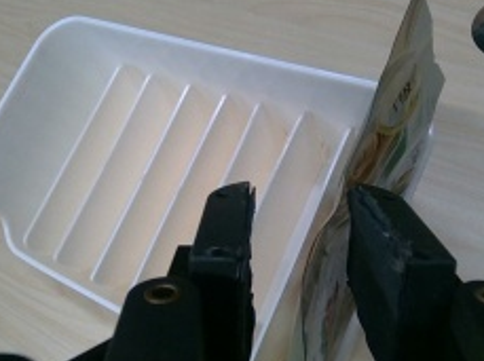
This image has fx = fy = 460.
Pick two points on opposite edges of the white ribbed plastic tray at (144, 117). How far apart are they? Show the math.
Physical span: about 14.8 cm
Edges: (107, 307), (196, 43)
Span in pixels = sqrt((196 - 107)^2 + (307 - 43)^2) = 279 px
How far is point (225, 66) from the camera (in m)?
0.239
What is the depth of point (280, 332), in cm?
21.8
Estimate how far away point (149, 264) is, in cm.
24.3
